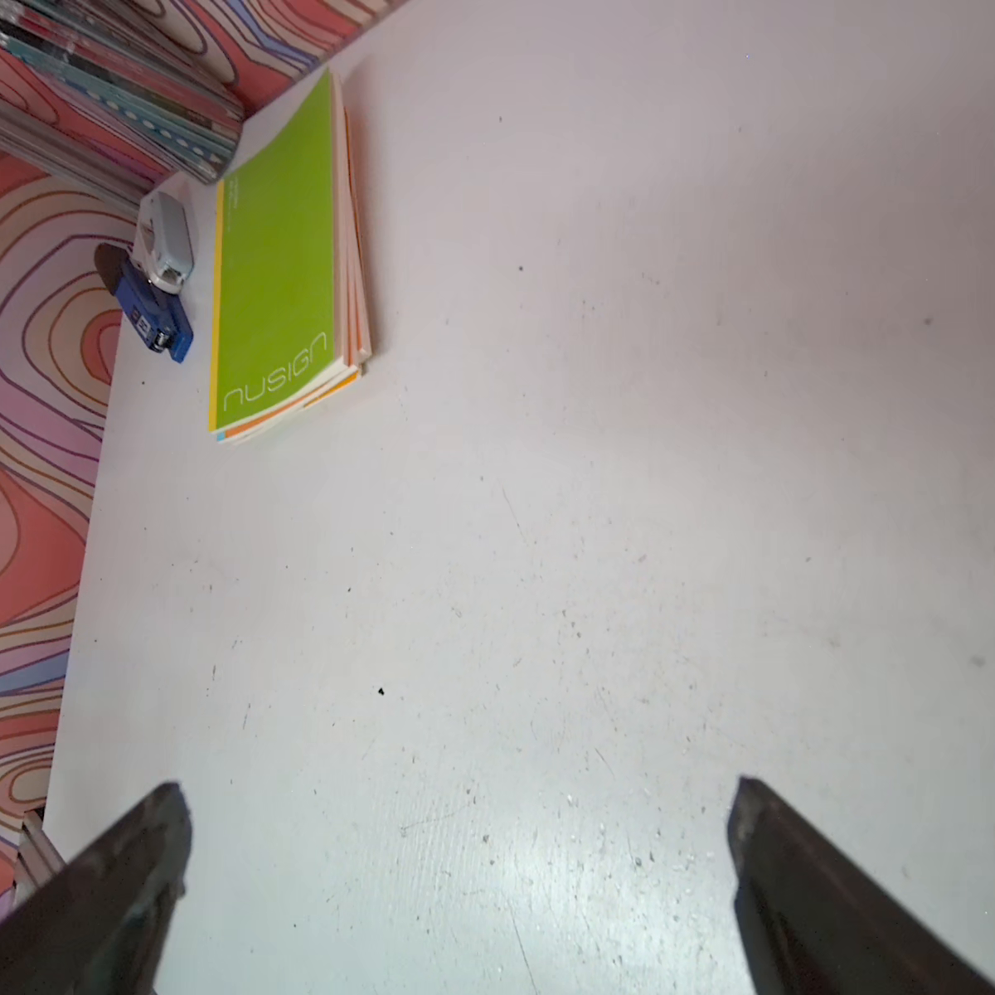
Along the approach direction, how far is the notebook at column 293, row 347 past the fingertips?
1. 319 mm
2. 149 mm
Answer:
1.
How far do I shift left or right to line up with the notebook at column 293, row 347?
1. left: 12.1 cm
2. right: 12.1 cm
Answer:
1.
